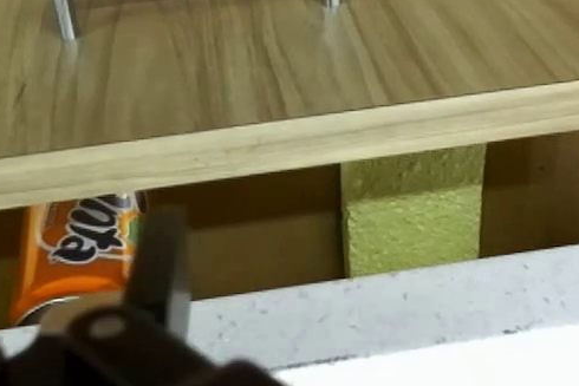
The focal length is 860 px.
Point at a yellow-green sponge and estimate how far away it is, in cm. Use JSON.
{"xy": [409, 193], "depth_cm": 41.8}
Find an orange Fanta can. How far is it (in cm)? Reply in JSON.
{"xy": [78, 230], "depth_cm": 34.5}
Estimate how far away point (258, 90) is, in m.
0.294
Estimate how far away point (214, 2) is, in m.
0.349
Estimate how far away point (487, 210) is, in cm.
45.0
